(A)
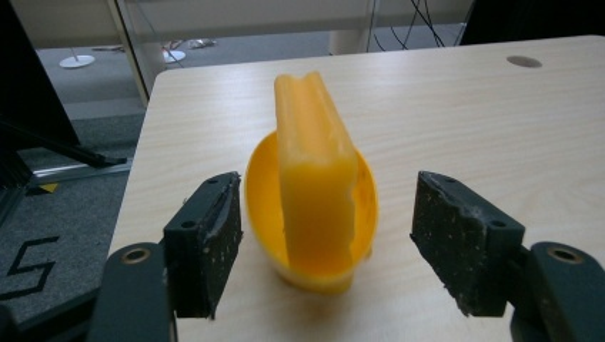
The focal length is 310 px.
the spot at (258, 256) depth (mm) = 209
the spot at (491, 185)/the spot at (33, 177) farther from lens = spot at (33, 177)
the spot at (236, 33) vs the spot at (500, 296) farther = spot at (236, 33)
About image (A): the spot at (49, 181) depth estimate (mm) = 1159
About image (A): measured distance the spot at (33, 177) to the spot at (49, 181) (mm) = 53
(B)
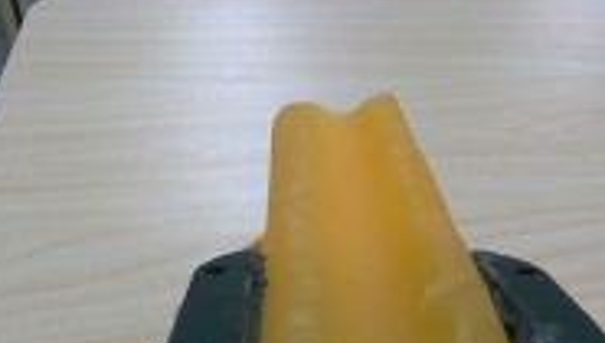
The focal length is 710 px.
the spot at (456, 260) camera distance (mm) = 94
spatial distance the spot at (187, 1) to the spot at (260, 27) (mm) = 54
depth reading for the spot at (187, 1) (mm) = 440
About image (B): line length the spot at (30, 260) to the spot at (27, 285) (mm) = 13
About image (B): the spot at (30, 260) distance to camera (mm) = 258
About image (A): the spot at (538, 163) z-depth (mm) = 296
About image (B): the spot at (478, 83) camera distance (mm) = 366
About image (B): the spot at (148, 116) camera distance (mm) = 338
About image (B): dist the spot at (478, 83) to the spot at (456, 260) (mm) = 286
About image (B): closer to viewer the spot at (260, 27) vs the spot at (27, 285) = spot at (27, 285)
